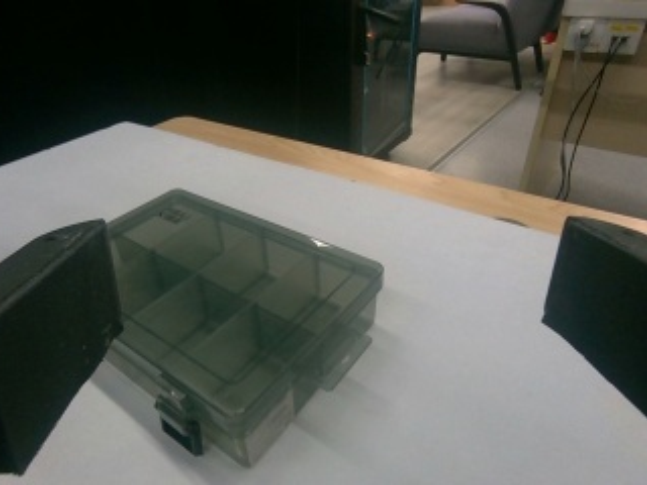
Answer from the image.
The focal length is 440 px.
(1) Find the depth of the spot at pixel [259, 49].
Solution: around 129.0 centimetres
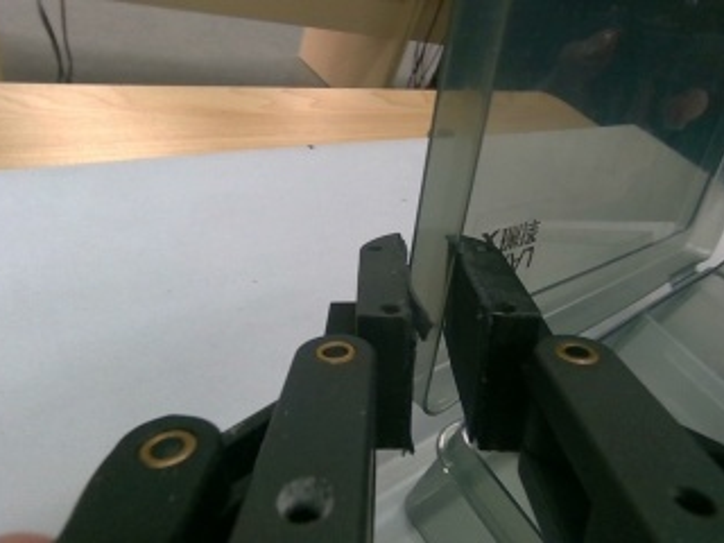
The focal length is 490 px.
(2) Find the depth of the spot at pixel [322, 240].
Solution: around 20.6 centimetres
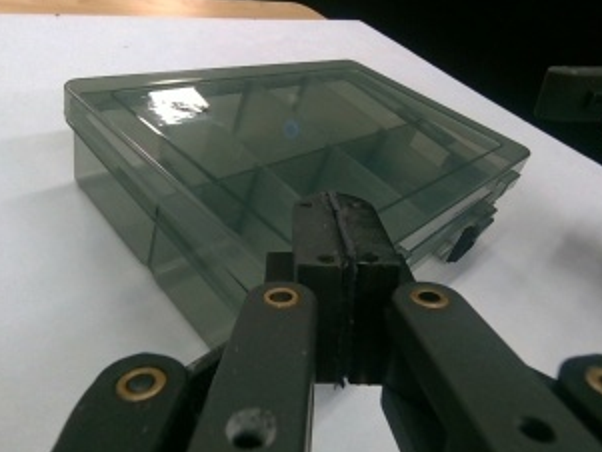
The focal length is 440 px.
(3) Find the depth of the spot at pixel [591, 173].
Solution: around 43.4 centimetres
